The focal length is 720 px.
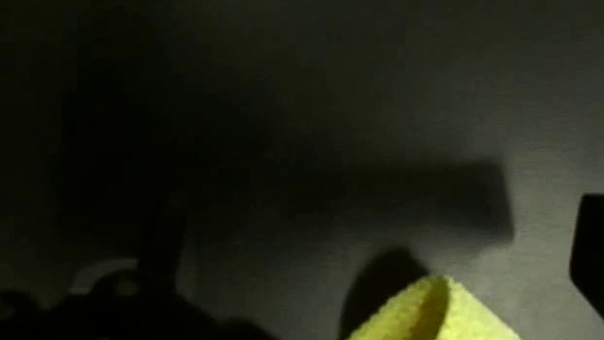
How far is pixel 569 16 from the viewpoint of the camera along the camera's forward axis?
18.4cm

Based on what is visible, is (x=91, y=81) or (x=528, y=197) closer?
(x=91, y=81)

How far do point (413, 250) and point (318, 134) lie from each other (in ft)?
0.126

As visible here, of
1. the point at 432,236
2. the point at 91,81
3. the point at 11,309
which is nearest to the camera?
the point at 11,309

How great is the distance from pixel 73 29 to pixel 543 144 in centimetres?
11.9

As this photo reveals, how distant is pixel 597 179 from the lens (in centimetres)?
19.2

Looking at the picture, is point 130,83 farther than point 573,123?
No

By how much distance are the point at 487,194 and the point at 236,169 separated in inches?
2.54

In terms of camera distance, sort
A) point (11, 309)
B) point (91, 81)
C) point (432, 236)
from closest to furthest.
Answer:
point (11, 309) < point (91, 81) < point (432, 236)

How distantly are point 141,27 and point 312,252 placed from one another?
0.067m

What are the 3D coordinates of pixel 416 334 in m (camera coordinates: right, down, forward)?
(0.027, 0.039, 0.177)

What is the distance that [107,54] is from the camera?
0.518ft

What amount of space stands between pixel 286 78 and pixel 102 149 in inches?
1.80

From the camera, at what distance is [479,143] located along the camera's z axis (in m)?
0.183

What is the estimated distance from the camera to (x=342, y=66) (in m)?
0.172

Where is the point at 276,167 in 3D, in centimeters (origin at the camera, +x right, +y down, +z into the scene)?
(-0.6, -0.1, 17.1)

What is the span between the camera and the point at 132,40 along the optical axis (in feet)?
0.521

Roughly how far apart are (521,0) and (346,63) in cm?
4.8

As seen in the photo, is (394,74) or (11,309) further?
(394,74)

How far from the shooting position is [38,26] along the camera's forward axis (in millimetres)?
153

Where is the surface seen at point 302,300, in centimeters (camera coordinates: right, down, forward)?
(0.0, 3.1, 17.7)

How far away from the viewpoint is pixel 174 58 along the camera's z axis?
0.530 feet

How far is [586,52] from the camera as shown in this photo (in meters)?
0.187
